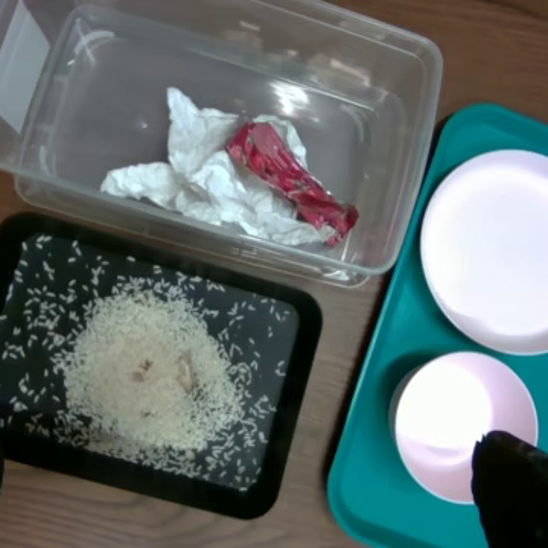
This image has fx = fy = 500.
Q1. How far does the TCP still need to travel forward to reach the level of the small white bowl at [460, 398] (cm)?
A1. The small white bowl at [460, 398] lies ahead of the gripper tips, along the gripper axis, by 28.2 cm.

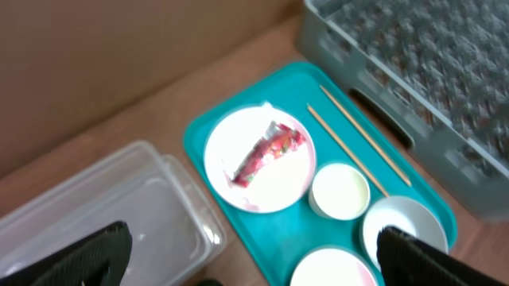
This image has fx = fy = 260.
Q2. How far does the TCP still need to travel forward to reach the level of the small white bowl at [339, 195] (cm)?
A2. The small white bowl at [339, 195] lies ahead of the gripper tips, along the gripper axis, by 21.4 cm.

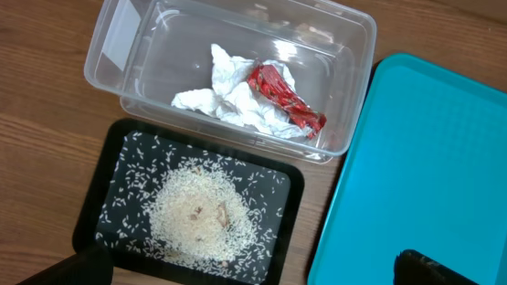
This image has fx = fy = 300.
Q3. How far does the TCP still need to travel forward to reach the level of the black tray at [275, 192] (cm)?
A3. The black tray at [275, 192] lies ahead of the gripper tips, along the gripper axis, by 29.8 cm.

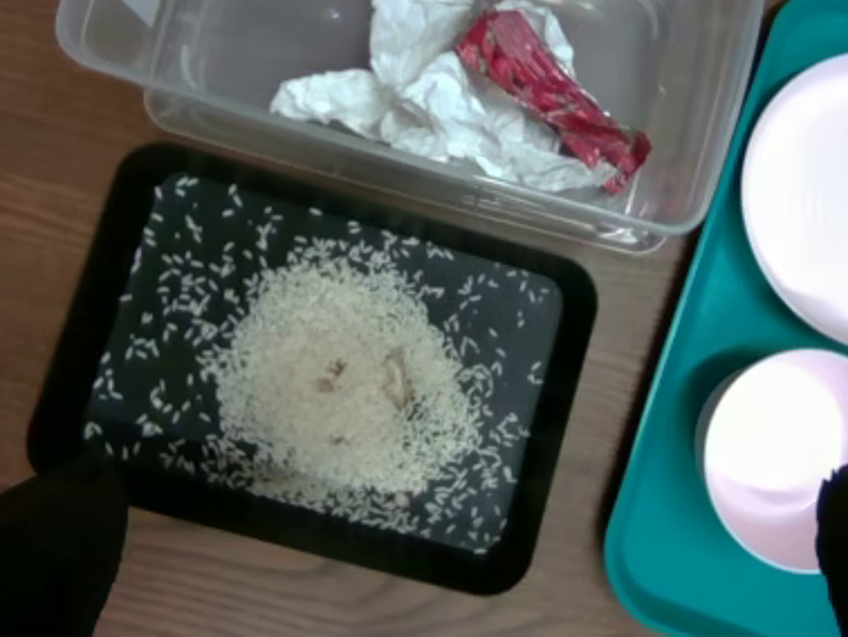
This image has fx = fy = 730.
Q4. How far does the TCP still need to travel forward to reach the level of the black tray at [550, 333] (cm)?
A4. The black tray at [550, 333] lies ahead of the gripper tips, along the gripper axis, by 29.6 cm.

